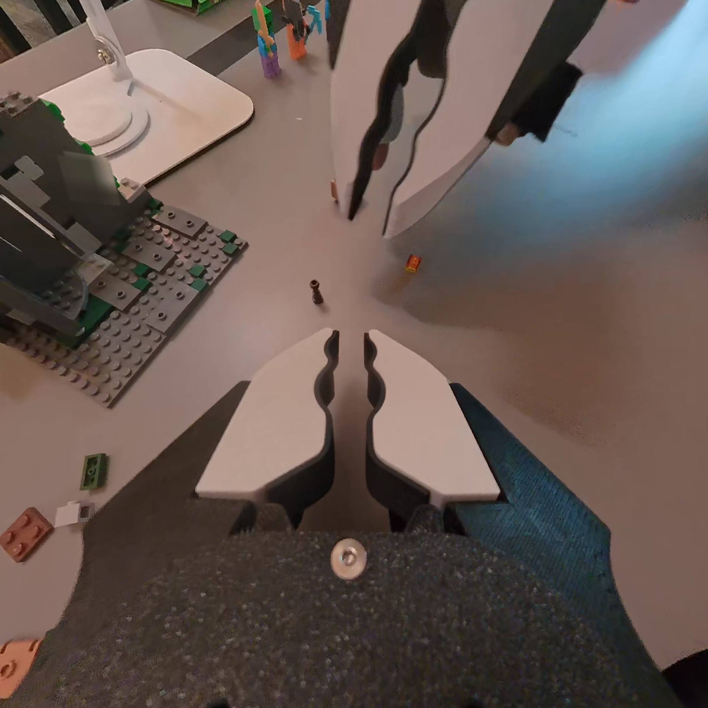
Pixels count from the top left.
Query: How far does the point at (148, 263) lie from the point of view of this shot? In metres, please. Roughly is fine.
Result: roughly 0.19m
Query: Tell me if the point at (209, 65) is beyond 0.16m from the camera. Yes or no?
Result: yes
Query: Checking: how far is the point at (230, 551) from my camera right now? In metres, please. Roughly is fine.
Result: roughly 0.05m
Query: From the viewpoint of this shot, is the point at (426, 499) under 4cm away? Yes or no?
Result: no
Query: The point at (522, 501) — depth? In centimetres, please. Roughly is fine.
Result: roughly 6cm
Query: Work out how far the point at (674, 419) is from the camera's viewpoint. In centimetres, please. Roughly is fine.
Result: roughly 16cm
